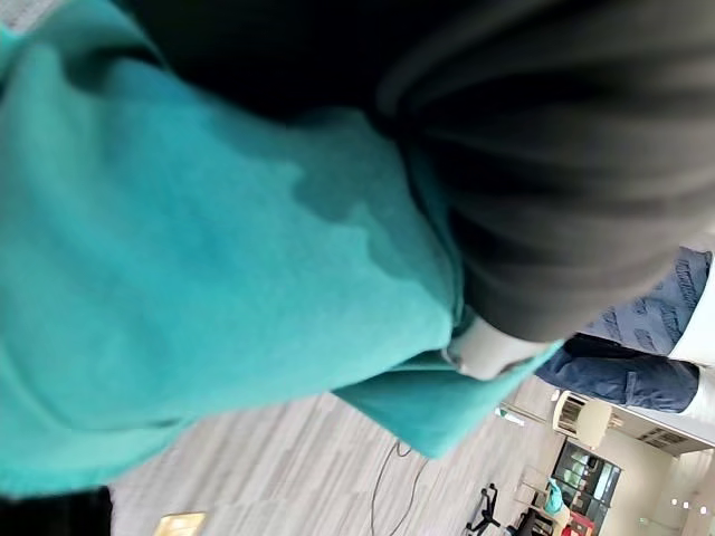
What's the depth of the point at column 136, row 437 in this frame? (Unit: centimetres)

Around 7.8cm.

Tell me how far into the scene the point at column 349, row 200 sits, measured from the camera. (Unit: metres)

Around 0.074m.

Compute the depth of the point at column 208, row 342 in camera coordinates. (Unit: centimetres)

Around 6.8cm.

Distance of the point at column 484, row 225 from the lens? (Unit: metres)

Around 0.066m.

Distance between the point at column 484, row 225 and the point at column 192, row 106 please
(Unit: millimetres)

Around 59mm.

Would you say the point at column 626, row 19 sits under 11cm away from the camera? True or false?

True.

